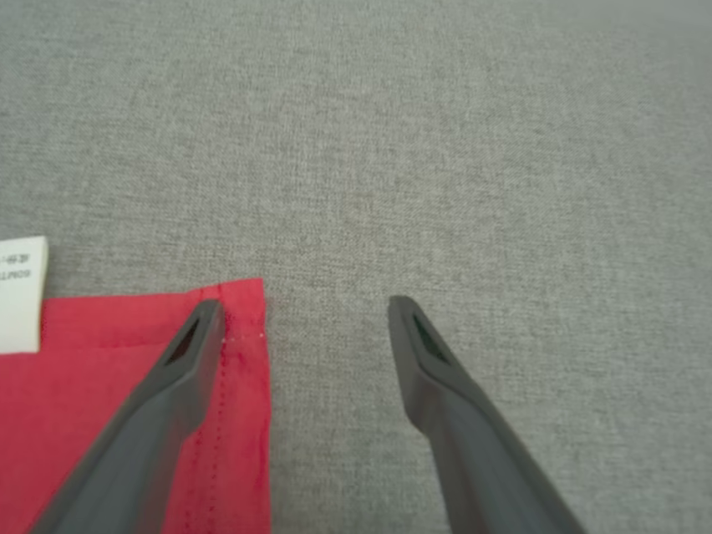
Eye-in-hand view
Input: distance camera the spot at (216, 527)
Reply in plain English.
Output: In camera coordinates, the spot at (216, 527) has a depth of 3.6 in.
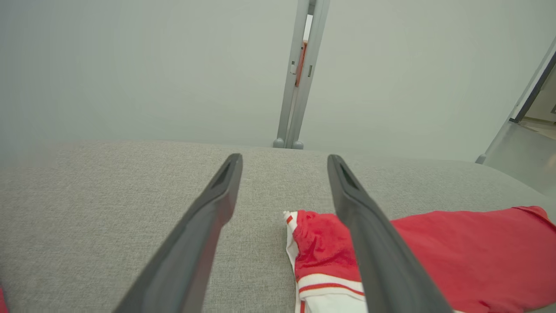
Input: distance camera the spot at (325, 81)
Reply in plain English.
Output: In camera coordinates, the spot at (325, 81) has a depth of 26.7 in.
